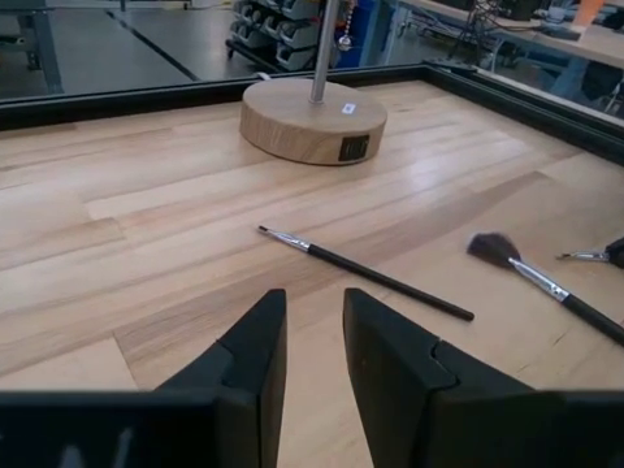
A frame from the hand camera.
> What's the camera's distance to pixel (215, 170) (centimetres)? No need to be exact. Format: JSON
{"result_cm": 33}
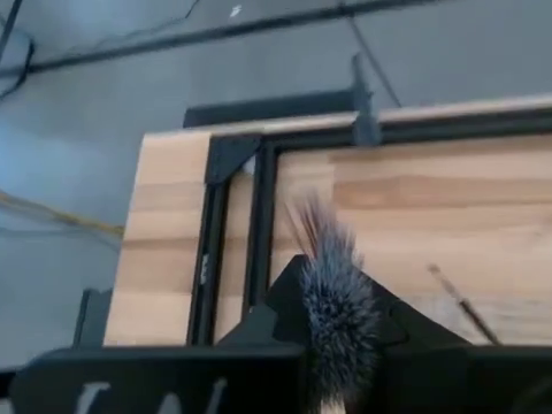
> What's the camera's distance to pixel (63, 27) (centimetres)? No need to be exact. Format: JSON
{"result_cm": 212}
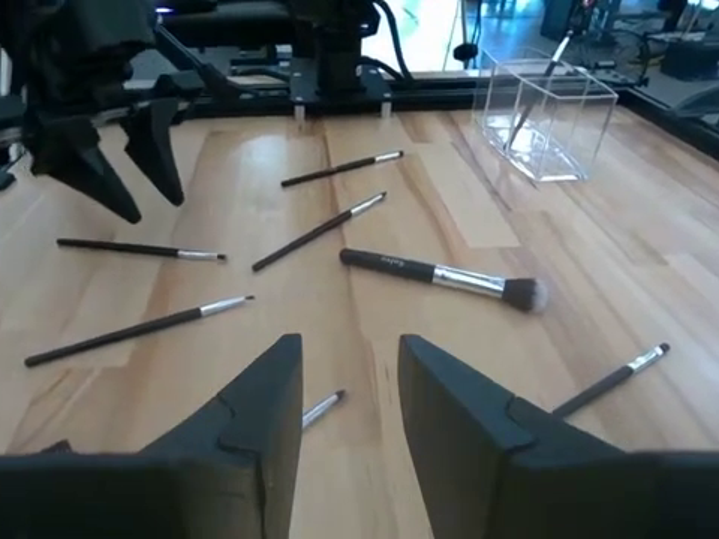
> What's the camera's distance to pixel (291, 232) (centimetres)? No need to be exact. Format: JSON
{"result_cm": 39}
